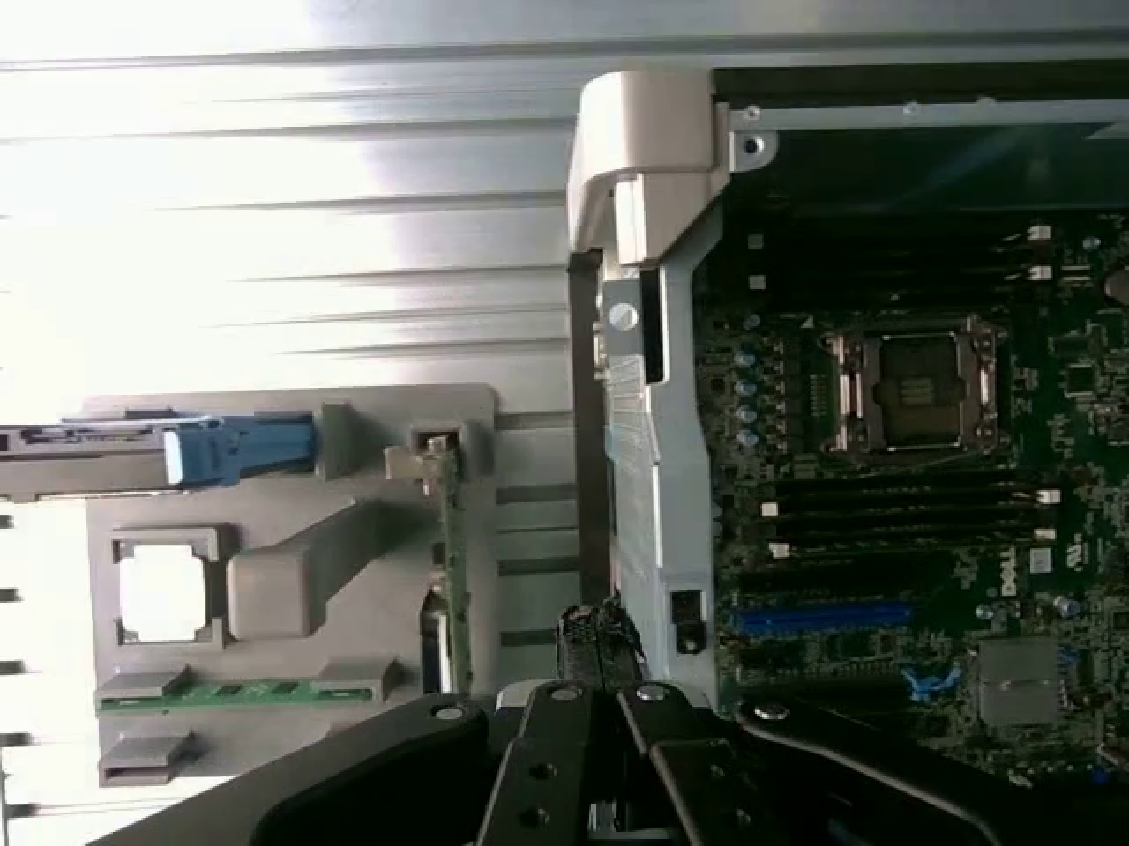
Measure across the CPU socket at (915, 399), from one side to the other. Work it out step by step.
Real size ≈ 6.7 cm
Edges: (914, 320), (916, 449)
Apparent size = √((916 − 914)² + (449 − 320)²) = 129 px
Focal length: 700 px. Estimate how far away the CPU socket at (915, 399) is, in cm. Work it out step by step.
Depth = focal length × real size / apparent size = 700 × 6.7 / 129 = 36.4 cm
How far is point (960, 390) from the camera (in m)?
0.362
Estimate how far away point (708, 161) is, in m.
0.207
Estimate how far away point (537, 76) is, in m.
0.367
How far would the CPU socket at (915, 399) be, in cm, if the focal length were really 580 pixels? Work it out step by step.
Depth = focal length × real size / apparent size = 580 × 6.7 / 129 = 30.1 cm
